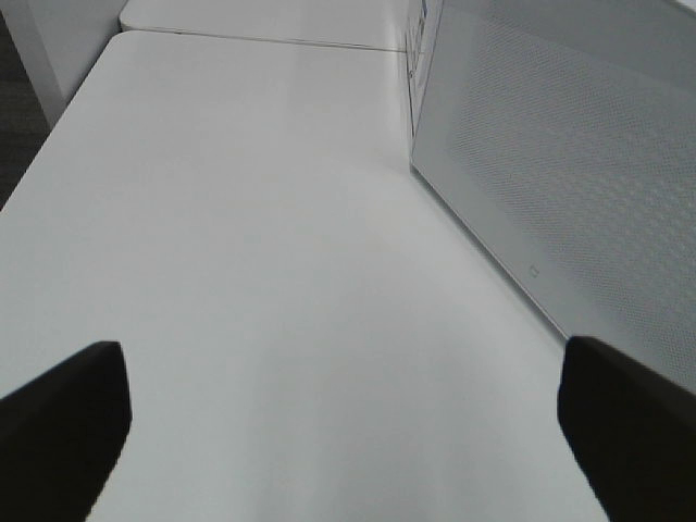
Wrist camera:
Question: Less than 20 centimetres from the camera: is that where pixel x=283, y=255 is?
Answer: Nope

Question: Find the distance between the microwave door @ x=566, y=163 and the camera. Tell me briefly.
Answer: Approximately 32.5 centimetres.

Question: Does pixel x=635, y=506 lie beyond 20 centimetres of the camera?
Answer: Nope

